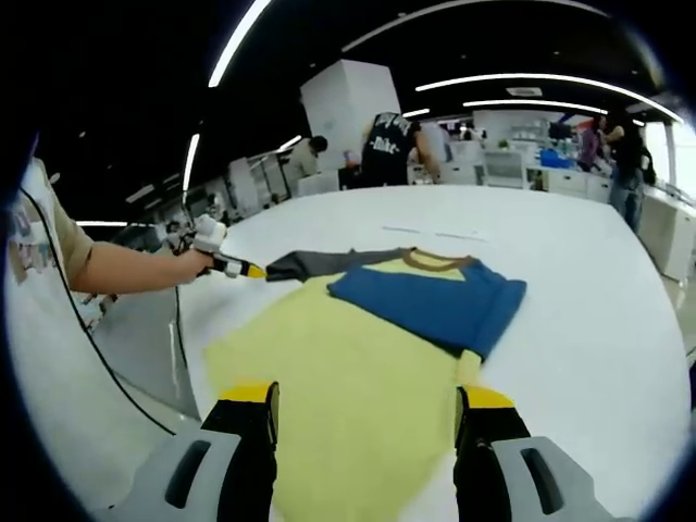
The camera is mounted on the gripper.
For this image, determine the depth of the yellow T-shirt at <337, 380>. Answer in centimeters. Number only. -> 22.6
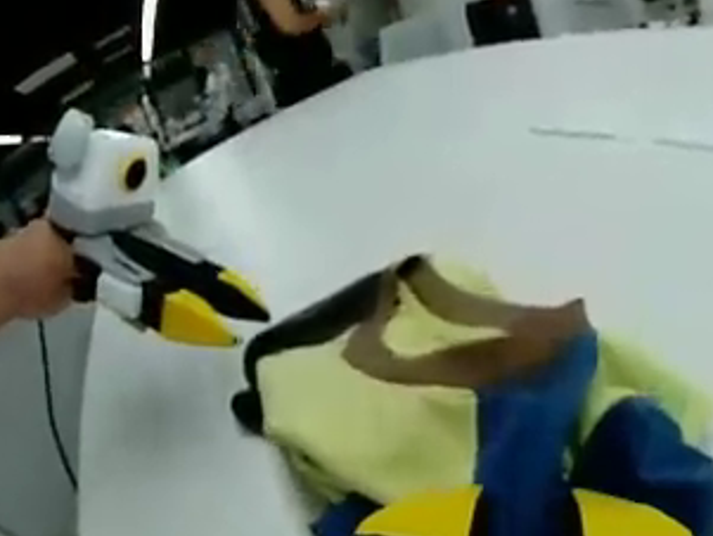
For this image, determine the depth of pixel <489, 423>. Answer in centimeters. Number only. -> 14.9
